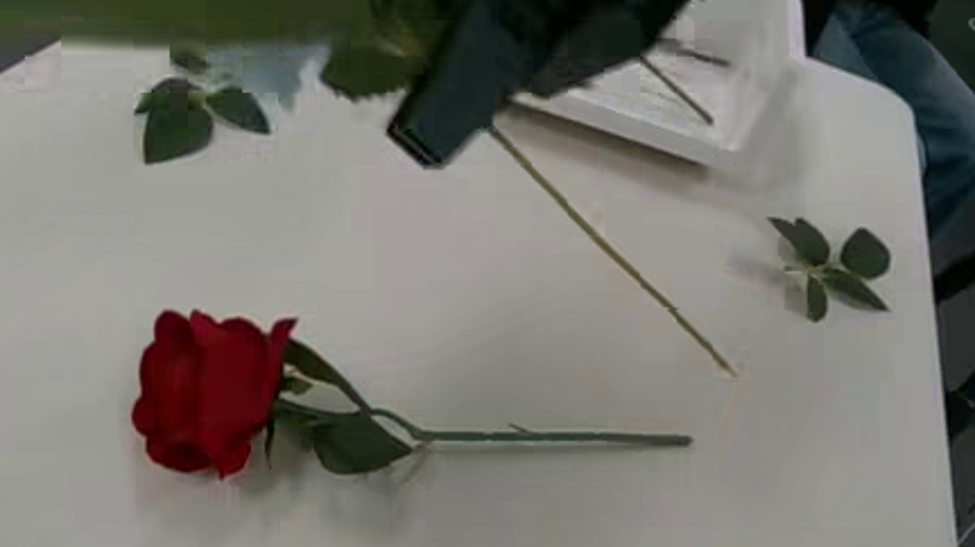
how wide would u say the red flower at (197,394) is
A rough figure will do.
7 cm.
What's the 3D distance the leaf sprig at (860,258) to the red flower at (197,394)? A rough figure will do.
55 cm.
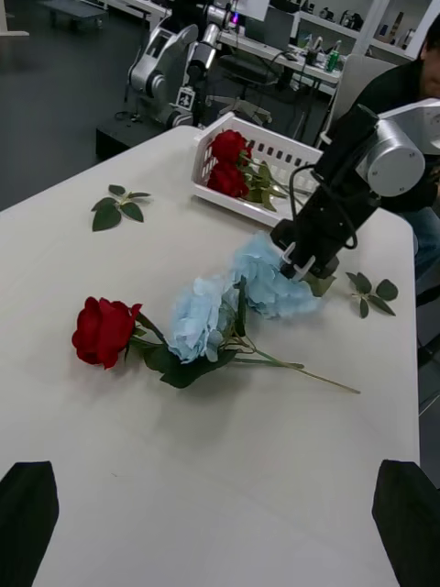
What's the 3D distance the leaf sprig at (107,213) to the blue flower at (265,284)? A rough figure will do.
32 cm.
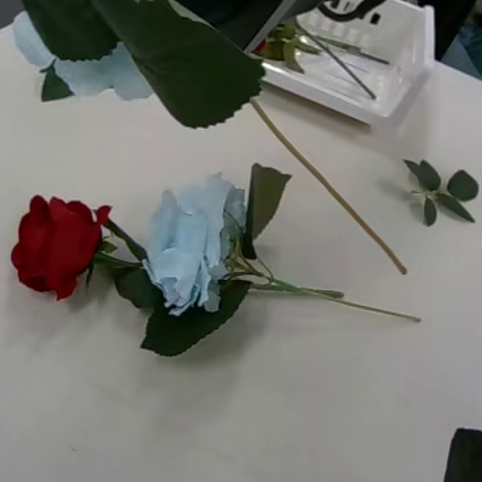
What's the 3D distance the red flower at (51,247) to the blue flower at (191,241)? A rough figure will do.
11 cm.
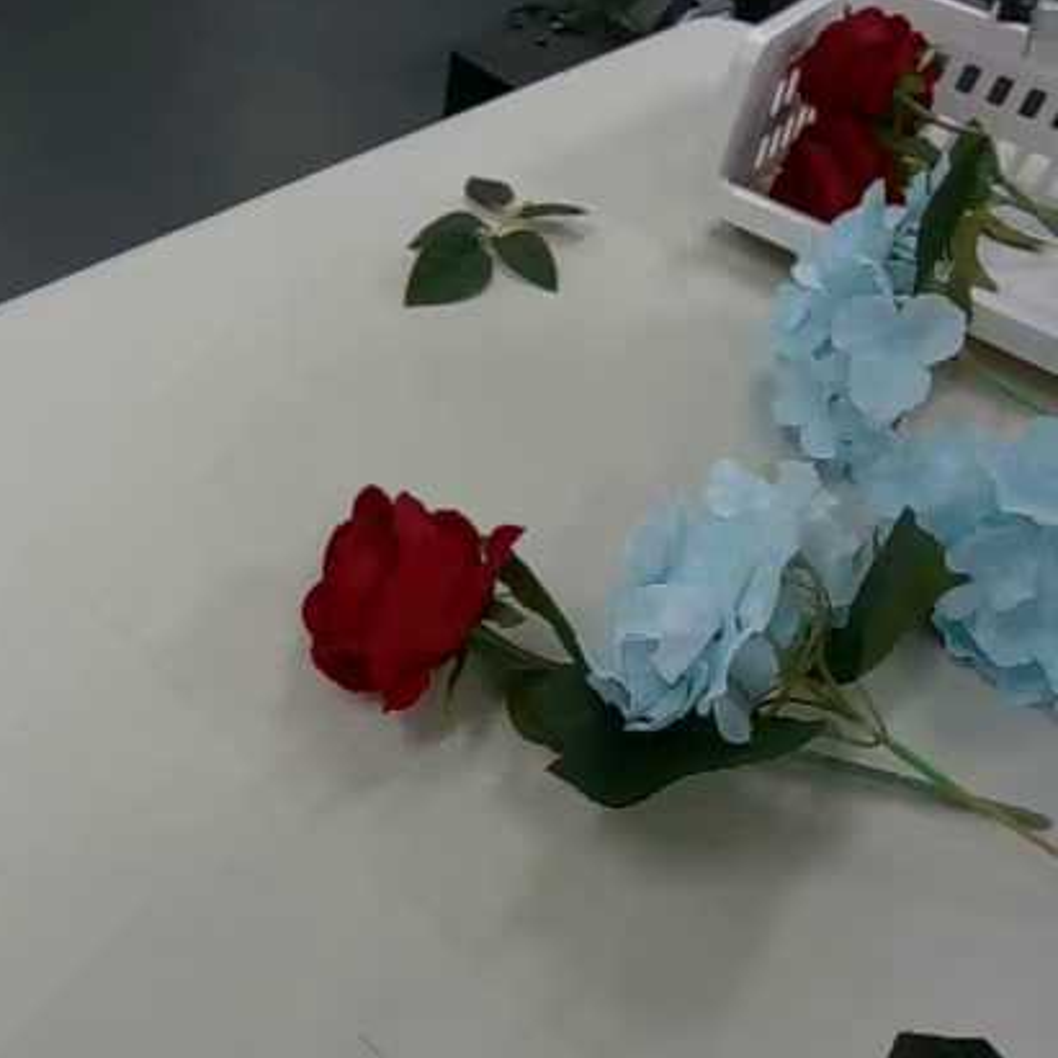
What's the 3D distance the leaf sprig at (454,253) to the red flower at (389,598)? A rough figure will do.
33 cm.
